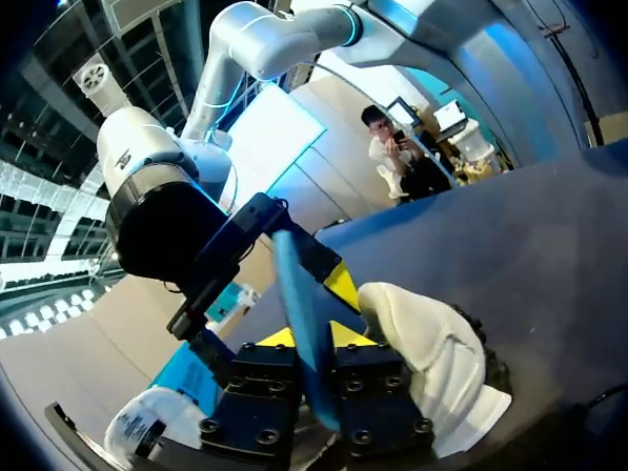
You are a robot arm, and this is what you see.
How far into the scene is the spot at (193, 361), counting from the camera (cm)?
48.0
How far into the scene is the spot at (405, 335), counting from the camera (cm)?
8.4
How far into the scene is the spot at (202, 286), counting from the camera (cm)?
14.8
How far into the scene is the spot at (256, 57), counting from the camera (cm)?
27.8
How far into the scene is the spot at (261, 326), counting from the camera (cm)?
60.1
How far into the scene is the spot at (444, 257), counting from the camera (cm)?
24.5
